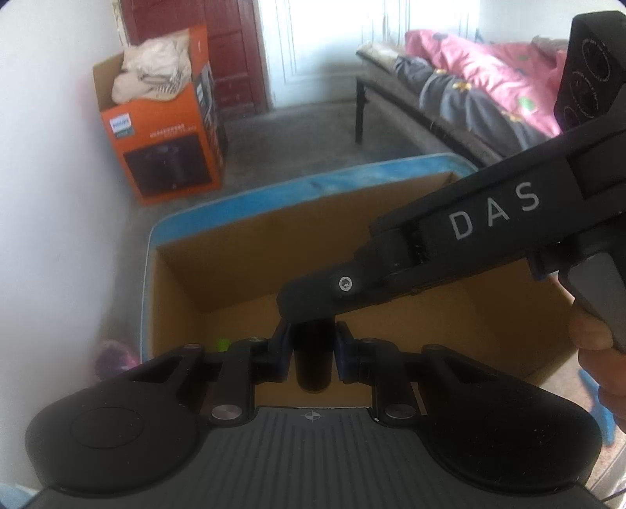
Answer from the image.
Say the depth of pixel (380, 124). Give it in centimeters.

Looks like 148.4 cm.

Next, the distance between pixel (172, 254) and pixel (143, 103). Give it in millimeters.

Roughly 976 mm in a straight line.

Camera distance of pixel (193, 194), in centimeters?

The camera is 120.1 cm from pixel (193, 194).

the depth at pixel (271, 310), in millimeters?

About 284 mm.

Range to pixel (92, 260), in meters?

0.841 m, roughly.

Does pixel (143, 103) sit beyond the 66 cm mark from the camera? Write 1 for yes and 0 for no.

1

